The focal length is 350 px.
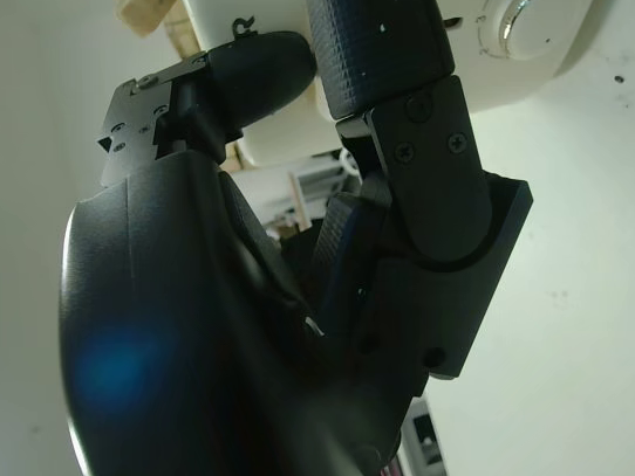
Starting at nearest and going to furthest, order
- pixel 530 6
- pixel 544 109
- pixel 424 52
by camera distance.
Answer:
pixel 424 52 → pixel 530 6 → pixel 544 109

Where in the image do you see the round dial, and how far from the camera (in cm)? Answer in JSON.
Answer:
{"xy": [533, 14], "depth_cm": 12.3}

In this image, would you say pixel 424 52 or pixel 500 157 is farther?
pixel 500 157

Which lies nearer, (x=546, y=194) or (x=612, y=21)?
(x=612, y=21)

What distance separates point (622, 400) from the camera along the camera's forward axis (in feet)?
0.648

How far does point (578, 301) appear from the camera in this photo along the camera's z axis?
0.212m

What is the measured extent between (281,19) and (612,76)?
0.488 feet

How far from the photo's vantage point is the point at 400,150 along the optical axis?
6.9 centimetres

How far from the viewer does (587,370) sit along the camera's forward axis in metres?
0.220

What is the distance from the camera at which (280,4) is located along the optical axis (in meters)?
0.112

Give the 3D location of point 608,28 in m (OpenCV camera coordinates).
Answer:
(0.127, -0.092, 0.146)

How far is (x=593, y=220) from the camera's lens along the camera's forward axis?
184 millimetres

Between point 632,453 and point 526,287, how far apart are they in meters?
0.117

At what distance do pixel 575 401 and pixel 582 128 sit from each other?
7.59 inches

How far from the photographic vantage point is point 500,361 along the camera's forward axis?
33.7 cm

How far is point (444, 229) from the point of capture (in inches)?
2.82

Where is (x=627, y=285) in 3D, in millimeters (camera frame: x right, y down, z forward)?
(161, 25, 174)
